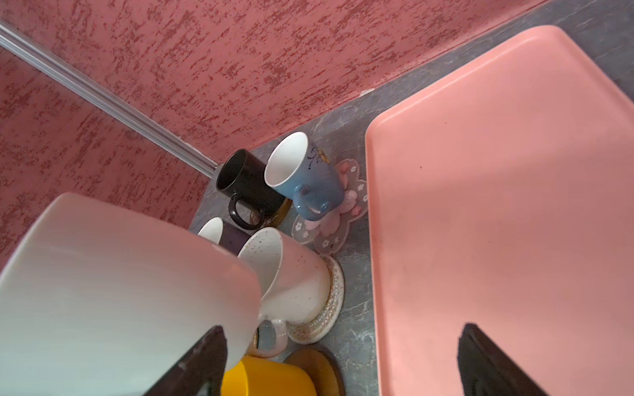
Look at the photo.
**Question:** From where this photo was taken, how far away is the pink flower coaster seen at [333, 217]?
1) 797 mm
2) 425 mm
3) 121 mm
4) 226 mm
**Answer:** 2

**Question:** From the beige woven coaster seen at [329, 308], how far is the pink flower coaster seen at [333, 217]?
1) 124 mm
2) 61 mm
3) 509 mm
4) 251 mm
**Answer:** 1

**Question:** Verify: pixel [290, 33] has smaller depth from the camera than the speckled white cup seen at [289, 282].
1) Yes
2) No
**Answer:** 2

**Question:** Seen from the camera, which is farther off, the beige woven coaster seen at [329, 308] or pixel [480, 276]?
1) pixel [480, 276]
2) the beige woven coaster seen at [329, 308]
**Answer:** 2

